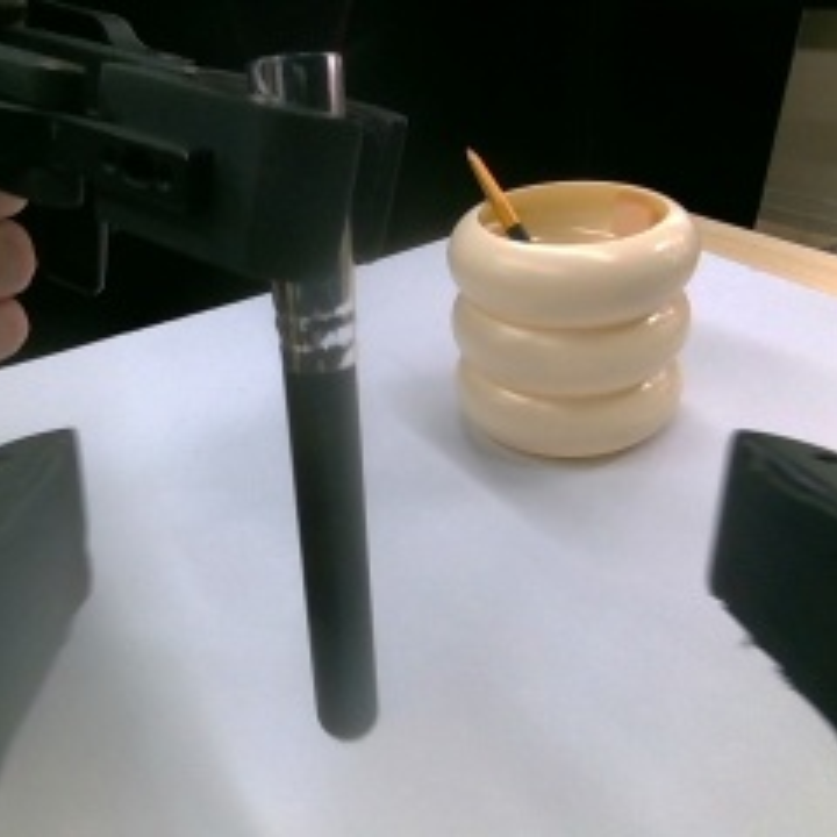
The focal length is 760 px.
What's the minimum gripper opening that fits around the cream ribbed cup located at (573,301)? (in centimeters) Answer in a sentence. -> The cream ribbed cup located at (573,301) has a width of 9.5 cm.
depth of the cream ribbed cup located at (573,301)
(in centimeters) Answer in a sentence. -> As far as I can tell, the cream ribbed cup located at (573,301) is 28.6 cm from the camera.
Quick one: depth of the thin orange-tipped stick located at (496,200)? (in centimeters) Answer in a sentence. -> The thin orange-tipped stick located at (496,200) sits 33.5 cm from the camera.
